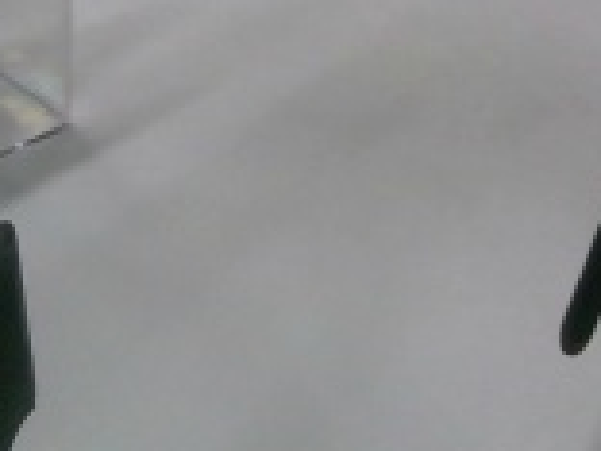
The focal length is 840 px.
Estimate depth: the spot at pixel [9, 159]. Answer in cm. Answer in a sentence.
From the lens, the spot at pixel [9, 159] is about 26 cm away.
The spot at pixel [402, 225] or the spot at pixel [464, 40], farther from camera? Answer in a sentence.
Looking at the spot at pixel [402, 225] and the spot at pixel [464, 40], the one further back is the spot at pixel [464, 40].
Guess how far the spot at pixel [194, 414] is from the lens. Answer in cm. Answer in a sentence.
The distance between the lens and the spot at pixel [194, 414] is 20 cm.
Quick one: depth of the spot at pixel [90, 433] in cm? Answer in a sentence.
Relative to the camera, the spot at pixel [90, 433] sits at a depth of 19 cm.
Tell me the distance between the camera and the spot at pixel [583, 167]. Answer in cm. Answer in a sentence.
Seen from the camera, the spot at pixel [583, 167] lies at a depth of 31 cm.
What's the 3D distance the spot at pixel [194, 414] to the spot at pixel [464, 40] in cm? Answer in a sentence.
Taking depth into account, the spot at pixel [194, 414] and the spot at pixel [464, 40] are 24 cm apart.
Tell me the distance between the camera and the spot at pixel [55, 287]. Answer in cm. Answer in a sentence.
The estimated depth of the spot at pixel [55, 287] from the camera is 22 cm.
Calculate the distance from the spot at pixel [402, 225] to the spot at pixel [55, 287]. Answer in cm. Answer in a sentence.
Measured in 3D, the distance from the spot at pixel [402, 225] to the spot at pixel [55, 287] is 11 cm.
